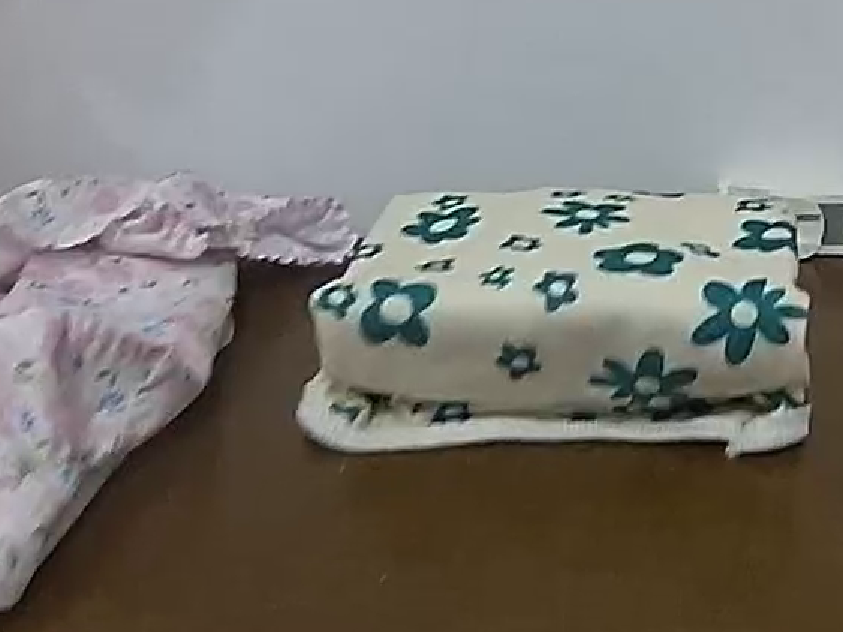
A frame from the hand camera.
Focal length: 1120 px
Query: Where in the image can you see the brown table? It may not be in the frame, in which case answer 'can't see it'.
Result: <455, 598>
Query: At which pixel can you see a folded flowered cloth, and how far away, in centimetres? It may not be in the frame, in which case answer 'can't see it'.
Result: <560, 321>, 35.5 centimeters
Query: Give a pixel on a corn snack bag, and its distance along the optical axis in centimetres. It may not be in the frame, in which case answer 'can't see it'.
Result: can't see it
